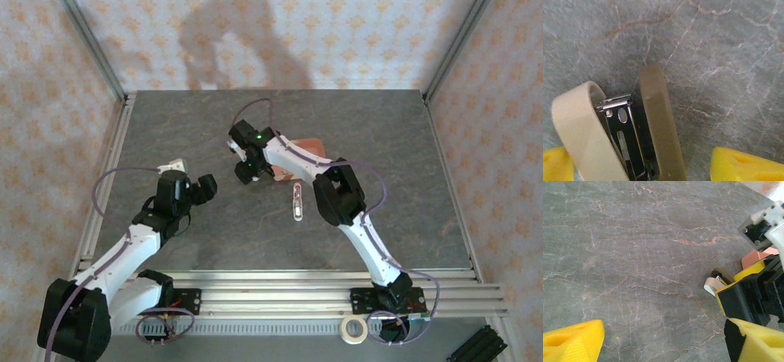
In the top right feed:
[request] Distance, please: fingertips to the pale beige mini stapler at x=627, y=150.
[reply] Roughly 1.1 cm
